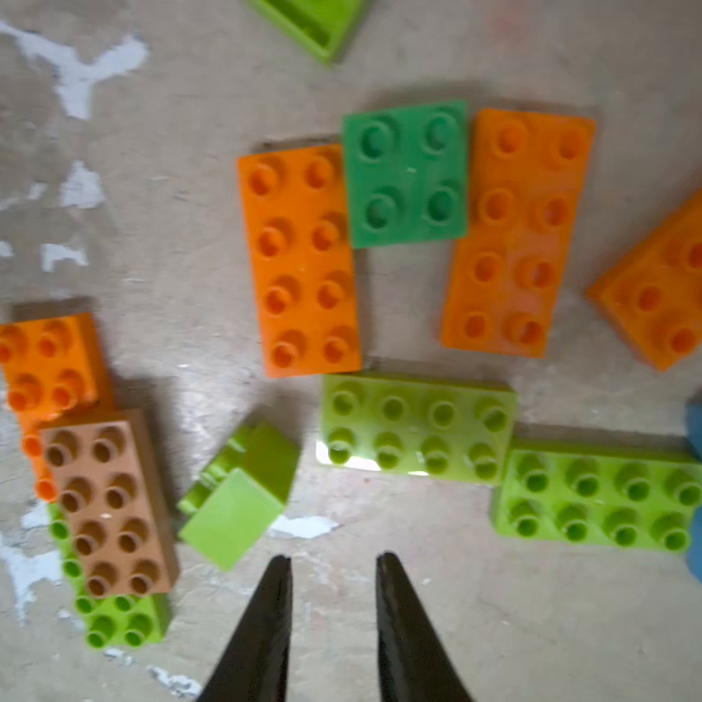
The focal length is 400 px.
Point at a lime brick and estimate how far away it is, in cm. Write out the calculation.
Position in the image: (577, 493)
Edge pixels: (594, 544), (603, 447)
Size in pixels = sqrt((603 - 594)^2 + (544 - 447)^2) = 97 px
True size ≈ 3.3 cm
Distance from the camera = focal length * true size / size in pixels = 400 * 3.3 / 97 = 13.6 cm
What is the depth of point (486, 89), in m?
0.116
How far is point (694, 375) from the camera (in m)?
0.132
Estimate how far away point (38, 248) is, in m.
0.136
